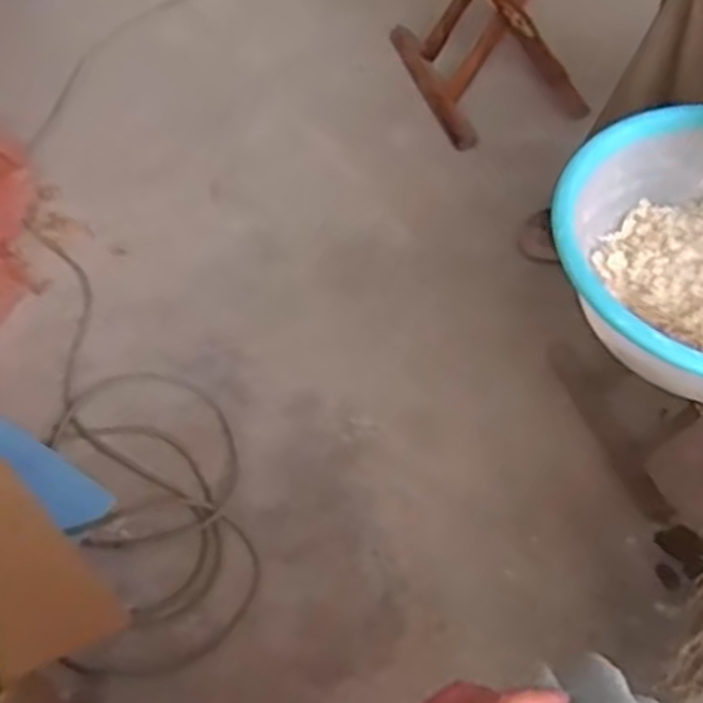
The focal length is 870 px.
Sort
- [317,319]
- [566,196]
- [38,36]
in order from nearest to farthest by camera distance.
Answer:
[566,196] < [317,319] < [38,36]

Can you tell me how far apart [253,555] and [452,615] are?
9.86 inches

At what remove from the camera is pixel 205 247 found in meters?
1.413

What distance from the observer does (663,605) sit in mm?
989

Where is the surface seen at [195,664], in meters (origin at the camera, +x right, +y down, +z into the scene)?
(-0.182, 0.366, 0.996)

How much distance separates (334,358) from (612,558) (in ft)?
1.531

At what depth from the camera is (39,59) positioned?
71.53 inches

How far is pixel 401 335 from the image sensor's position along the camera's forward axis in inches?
50.57

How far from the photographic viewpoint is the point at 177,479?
3.714 feet

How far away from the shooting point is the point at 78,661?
99.2 cm

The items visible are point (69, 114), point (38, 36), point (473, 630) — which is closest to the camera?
point (473, 630)

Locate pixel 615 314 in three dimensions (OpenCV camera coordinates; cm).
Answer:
(24.3, -3.3, 80.6)

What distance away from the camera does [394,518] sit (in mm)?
1089

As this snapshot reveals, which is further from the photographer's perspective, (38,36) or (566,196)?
(38,36)

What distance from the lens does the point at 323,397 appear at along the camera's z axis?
1.204 meters

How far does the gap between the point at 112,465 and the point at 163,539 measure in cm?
13.7

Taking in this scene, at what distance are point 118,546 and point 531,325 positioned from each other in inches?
25.87

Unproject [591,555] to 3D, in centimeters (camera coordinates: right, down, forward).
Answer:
(29.6, 25.2, 106.0)

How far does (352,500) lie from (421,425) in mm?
160

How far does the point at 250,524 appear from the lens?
1077 mm

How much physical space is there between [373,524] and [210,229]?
0.604 metres

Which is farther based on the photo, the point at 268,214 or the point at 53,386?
the point at 268,214
